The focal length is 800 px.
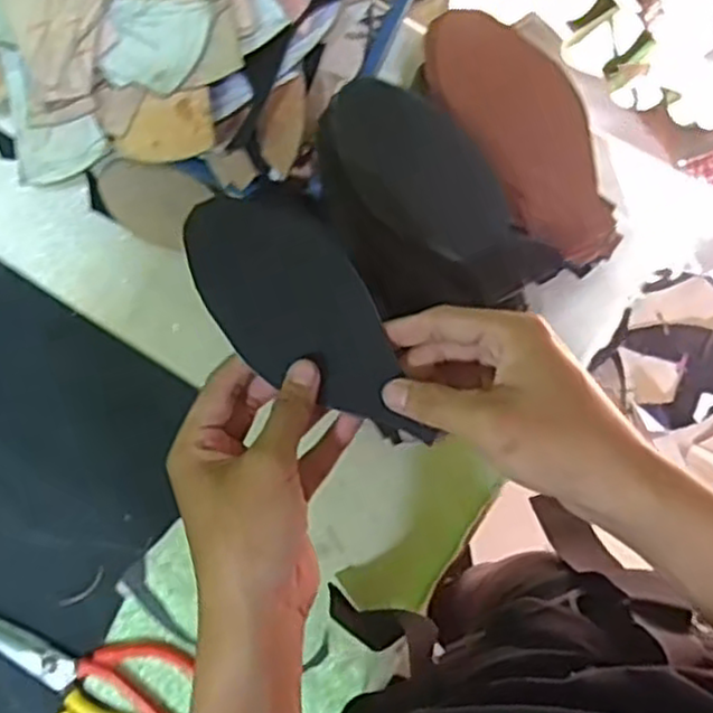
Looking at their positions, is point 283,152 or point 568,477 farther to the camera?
point 283,152

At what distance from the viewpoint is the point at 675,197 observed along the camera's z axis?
0.692 meters

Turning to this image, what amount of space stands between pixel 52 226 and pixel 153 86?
197mm

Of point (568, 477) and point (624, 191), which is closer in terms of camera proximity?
point (568, 477)

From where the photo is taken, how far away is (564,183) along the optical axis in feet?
1.807

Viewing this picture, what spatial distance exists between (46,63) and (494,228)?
1.074 ft

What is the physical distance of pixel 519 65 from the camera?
0.544 meters

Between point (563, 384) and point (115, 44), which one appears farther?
point (115, 44)

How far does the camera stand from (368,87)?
1.691 ft

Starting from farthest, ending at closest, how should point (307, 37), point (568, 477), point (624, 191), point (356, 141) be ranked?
point (624, 191) > point (307, 37) > point (356, 141) > point (568, 477)

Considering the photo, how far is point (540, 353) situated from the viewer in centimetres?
38.6

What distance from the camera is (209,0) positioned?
549mm

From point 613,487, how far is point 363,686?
343 millimetres

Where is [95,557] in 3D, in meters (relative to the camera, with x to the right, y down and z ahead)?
(-0.207, 0.160, 0.632)

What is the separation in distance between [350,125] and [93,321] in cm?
29.0

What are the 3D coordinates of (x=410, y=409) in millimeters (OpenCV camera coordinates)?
(27, 26, 406)

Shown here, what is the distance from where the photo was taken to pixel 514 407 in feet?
1.224

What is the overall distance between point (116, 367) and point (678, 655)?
45.8 cm

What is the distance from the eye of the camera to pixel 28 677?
0.610 metres

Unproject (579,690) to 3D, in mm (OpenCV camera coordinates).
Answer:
(102, 153, 380)

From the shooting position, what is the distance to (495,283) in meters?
0.521

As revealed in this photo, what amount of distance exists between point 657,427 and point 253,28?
3.456ft

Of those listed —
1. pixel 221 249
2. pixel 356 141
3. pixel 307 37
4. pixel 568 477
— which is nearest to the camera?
pixel 568 477
